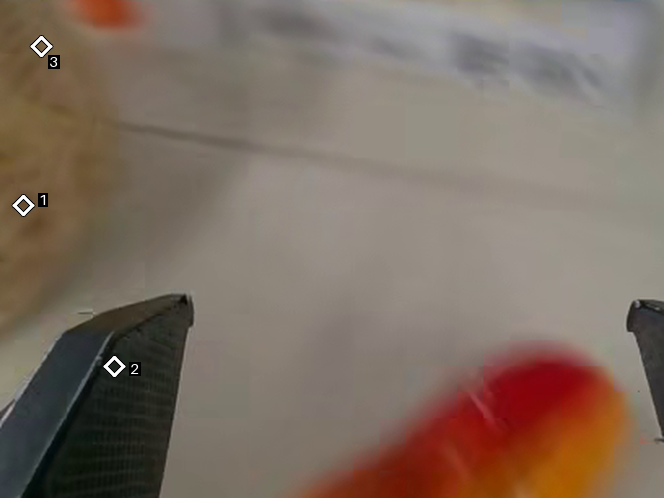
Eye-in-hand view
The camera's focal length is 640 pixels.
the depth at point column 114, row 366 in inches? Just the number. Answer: 2.8
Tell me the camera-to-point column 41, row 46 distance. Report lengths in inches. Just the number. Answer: 8.2
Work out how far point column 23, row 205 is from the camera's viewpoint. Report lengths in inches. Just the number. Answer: 7.8
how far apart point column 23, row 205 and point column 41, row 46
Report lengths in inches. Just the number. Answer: 2.1
